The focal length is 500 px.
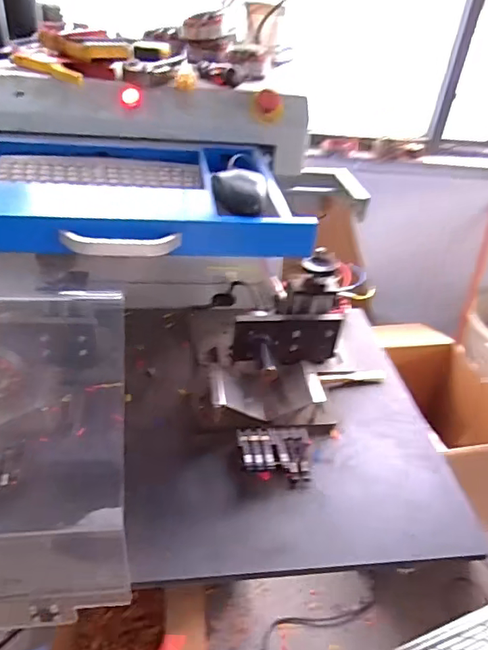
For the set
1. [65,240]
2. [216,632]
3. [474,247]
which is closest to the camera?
[65,240]

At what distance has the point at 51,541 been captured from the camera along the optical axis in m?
0.520

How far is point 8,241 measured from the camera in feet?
1.901

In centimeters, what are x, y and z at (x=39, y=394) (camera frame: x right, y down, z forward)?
(-32.6, 11.0, 79.1)

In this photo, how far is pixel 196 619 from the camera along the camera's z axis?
46.78 inches

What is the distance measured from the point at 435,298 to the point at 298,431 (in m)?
1.451

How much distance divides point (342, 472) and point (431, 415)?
103.1 centimetres

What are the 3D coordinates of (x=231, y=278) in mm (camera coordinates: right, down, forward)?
(-27, -97, 1054)

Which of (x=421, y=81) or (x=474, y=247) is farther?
(x=474, y=247)

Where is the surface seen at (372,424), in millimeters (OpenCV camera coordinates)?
(217, 168, 844)

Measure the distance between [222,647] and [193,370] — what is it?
0.799 meters

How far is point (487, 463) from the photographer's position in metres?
1.575

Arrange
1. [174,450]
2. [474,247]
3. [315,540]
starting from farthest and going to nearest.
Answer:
[474,247] → [174,450] → [315,540]

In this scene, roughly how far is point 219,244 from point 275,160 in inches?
12.34

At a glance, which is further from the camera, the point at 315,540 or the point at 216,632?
the point at 216,632

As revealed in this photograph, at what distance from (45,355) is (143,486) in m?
0.277

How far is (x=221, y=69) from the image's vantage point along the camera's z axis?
2.692 ft

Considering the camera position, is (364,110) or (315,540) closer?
(315,540)

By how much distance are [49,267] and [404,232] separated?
5.323 ft

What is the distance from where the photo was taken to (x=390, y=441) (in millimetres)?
804

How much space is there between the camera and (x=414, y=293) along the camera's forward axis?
2.082m

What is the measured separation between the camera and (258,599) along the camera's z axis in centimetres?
133.0

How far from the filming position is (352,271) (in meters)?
1.149
